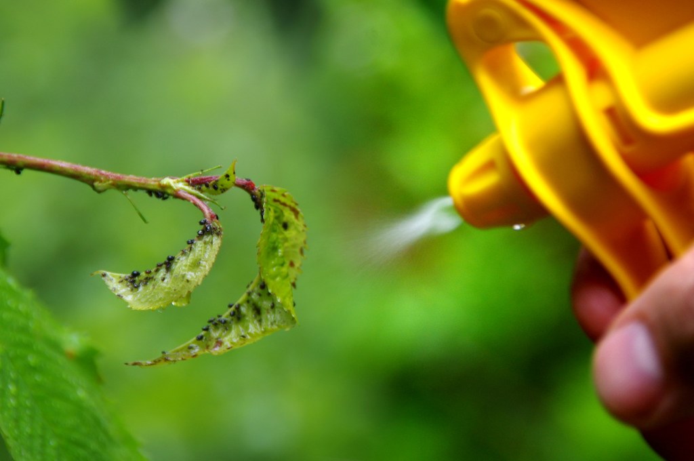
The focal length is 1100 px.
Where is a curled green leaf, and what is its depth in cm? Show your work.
Location: (261, 290)
Edge pixels: (214, 354), (300, 211)
Size in pixels = √((300 − 214)² + (354 − 211)²) = 167 px
Actual size ≈ 3.2 cm
Depth = focal length × actual size / size in pixels = 1100 × 3.2 / 167 = 21.1 cm
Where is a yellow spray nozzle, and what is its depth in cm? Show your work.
Location: (491, 189)
Edge pixels: (464, 157), (524, 224)
Size in pixels = √((524 − 464)² + (224 − 157)²) = 90 px
Actual size ≈ 1.9 cm
Depth = focal length × actual size / size in pixels = 1100 × 1.9 / 90 = 23.2 cm
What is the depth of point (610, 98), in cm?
21.5
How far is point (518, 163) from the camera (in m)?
0.222
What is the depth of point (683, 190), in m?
0.225
